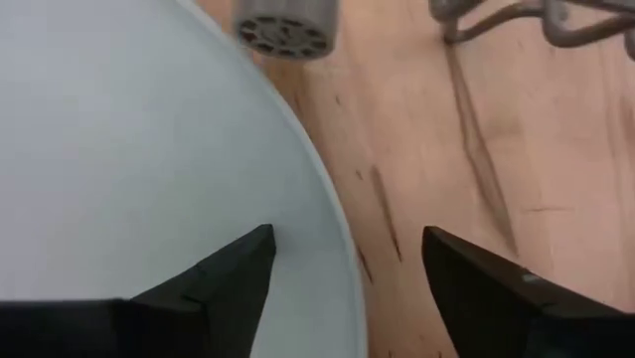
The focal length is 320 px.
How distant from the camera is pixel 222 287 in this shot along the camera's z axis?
0.205 ft

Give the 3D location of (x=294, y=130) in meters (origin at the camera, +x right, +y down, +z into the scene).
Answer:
(-0.008, -0.017, 0.113)

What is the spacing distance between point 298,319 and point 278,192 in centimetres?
4.7

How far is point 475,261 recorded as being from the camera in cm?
7.7

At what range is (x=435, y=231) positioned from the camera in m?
0.099

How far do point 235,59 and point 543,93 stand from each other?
0.114 metres

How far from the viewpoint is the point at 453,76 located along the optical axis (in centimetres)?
11.6

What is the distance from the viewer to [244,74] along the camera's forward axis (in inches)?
4.35

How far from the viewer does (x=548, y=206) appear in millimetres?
123

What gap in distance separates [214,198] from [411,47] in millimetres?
89

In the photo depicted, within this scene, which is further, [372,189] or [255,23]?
[372,189]

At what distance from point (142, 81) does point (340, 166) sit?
2.92 inches

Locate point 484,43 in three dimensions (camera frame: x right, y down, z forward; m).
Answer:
(0.061, -0.050, 0.117)

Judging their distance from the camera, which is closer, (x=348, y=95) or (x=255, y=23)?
(x=255, y=23)

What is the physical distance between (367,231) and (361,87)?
5.2cm

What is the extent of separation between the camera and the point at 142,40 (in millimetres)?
108

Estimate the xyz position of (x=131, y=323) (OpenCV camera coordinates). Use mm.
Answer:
(-21, 17, 36)

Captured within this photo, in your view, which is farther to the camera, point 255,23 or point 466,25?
point 466,25

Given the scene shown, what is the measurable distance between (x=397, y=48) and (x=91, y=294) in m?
0.139

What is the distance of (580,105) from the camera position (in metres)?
0.120

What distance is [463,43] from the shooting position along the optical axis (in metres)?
0.116
